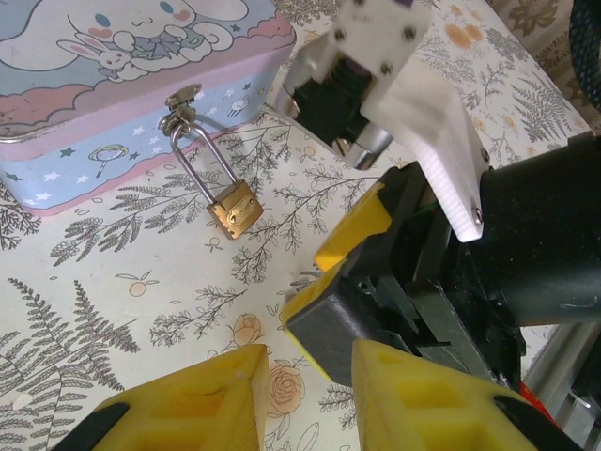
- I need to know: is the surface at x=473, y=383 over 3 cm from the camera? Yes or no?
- Yes
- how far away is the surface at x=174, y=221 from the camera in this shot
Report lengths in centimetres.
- 22.4 cm
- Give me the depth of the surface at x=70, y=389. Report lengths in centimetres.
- 17.2 cm
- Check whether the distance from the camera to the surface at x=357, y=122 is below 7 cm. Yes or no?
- No
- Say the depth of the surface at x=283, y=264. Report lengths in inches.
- 9.5 in
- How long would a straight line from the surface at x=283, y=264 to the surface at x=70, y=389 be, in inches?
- 5.1 in
